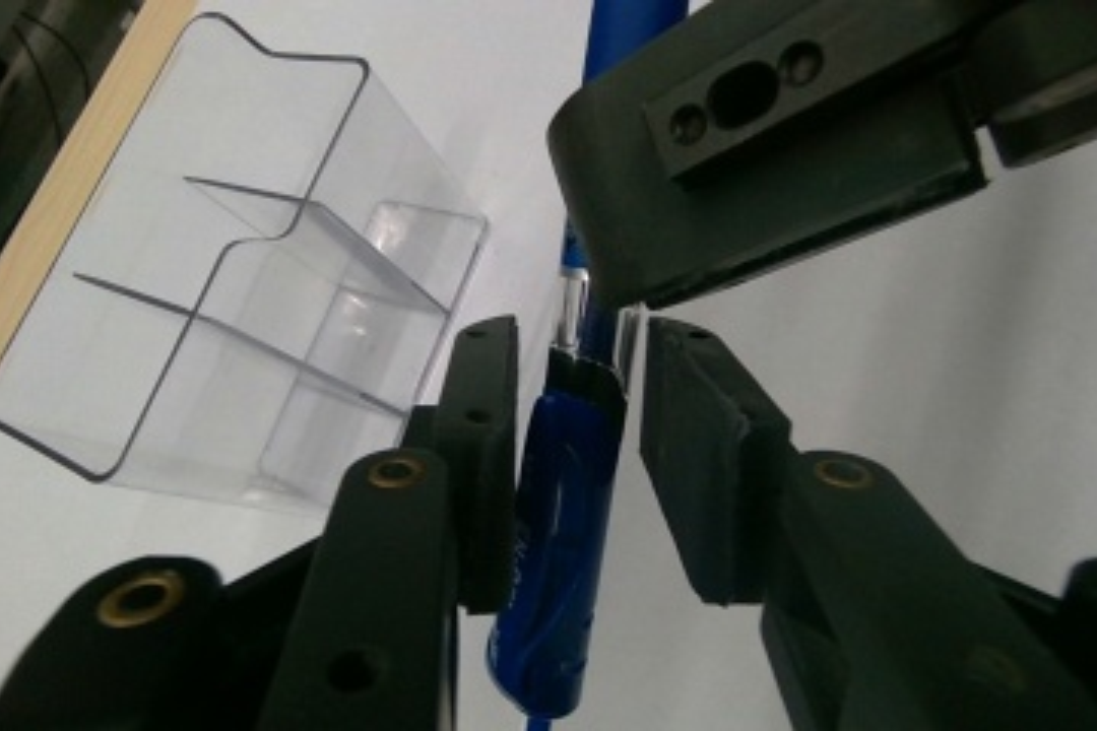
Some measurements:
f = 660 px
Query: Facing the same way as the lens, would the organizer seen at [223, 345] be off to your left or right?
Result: left
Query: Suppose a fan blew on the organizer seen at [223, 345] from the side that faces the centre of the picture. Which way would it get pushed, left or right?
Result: left
